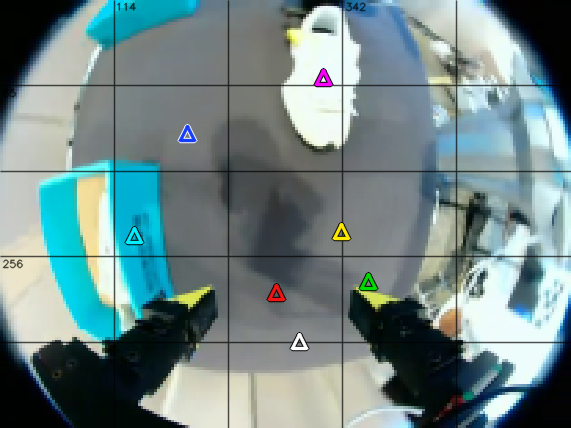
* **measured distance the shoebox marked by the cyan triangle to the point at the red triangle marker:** 11.5 inches.
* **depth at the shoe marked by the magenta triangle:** 8.5 inches.
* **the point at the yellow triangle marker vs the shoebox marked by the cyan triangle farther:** The point at the yellow triangle marker.
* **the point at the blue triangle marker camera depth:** 11.1 inches.
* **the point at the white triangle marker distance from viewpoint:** 16.7 inches.
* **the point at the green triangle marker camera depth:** 16.0 inches.
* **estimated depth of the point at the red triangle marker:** 14.8 inches.
